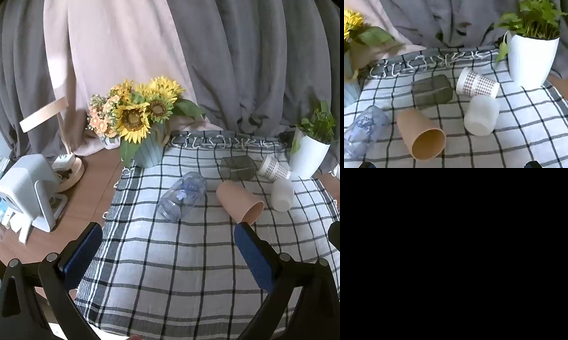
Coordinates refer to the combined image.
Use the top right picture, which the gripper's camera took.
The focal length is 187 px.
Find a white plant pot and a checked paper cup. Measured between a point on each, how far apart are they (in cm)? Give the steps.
White plant pot: pixel (530, 62), depth ~ 41.8 cm
Checked paper cup: pixel (477, 83), depth ~ 43.2 cm
Gap across the image ~ 14.5 cm
Depth gap = 43.2 - 41.8 = 1.4 cm
Total distance = sqrt(gap across the image**2 + depth gap**2) = sqrt(14.5**2 + 1.4**2) = 14.6 cm
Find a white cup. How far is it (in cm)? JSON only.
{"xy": [482, 119], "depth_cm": 35.7}
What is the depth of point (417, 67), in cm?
60.5
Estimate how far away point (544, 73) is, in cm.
44.5
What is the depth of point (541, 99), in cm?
44.4
